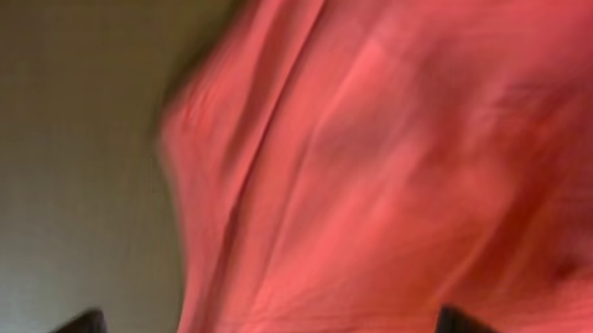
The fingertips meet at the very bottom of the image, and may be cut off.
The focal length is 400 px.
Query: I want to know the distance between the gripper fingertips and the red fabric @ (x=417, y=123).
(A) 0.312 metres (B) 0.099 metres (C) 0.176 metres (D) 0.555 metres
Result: C
